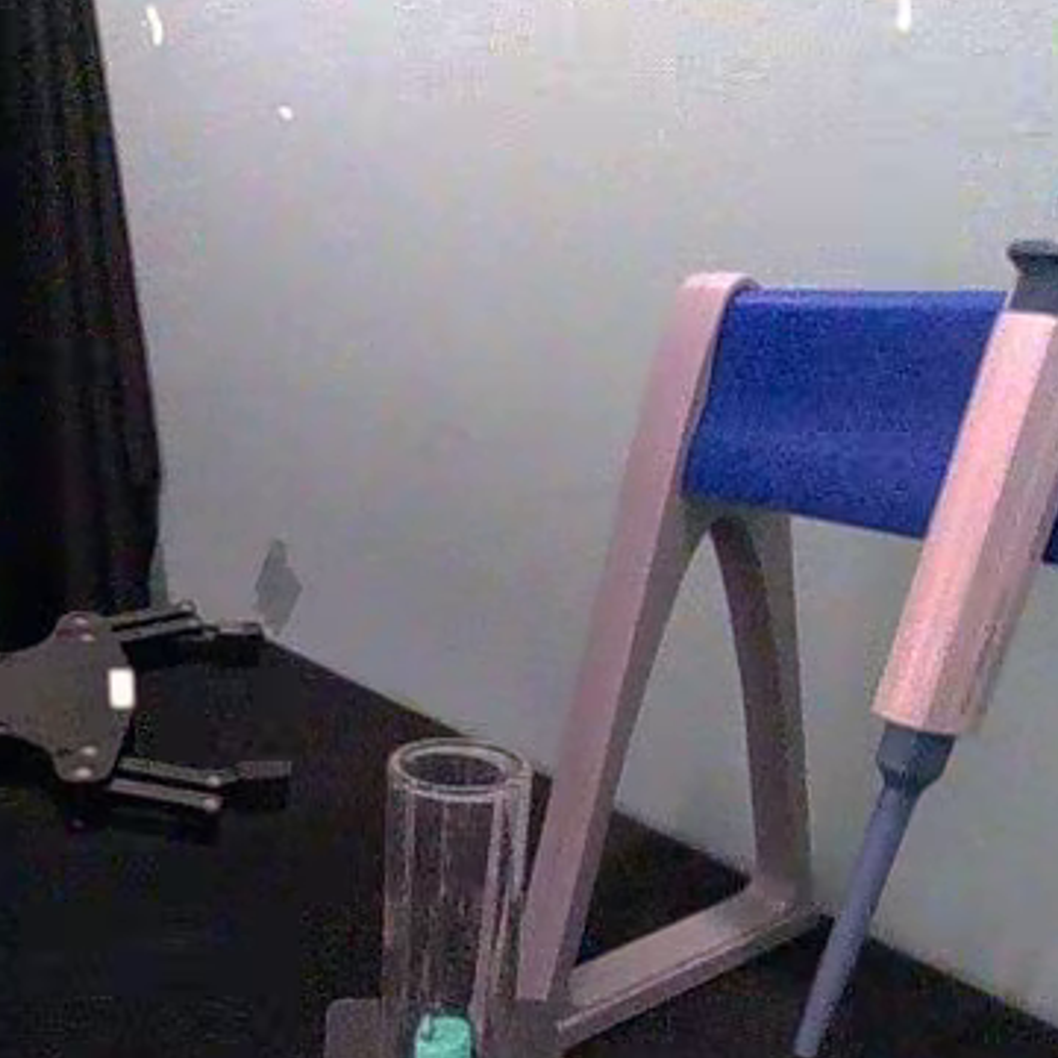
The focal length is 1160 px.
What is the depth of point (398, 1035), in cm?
14.2
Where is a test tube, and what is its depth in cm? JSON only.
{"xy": [436, 886], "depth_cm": 13.6}
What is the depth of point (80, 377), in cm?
96.7
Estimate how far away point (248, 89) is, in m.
0.781
